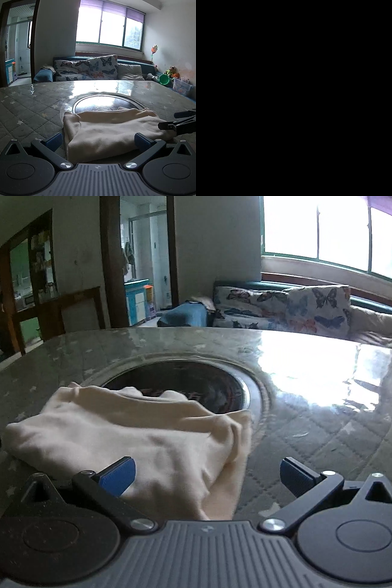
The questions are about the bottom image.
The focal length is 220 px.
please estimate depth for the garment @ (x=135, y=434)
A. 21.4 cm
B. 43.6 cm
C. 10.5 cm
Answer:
A. 21.4 cm
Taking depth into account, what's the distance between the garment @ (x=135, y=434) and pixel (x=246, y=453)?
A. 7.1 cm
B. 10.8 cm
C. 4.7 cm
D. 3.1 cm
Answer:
B. 10.8 cm
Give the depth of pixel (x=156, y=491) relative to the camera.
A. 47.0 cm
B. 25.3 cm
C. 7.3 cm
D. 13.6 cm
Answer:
D. 13.6 cm
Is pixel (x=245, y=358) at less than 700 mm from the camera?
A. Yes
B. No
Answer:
A. Yes
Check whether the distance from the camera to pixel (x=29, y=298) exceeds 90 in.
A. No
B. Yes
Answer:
B. Yes
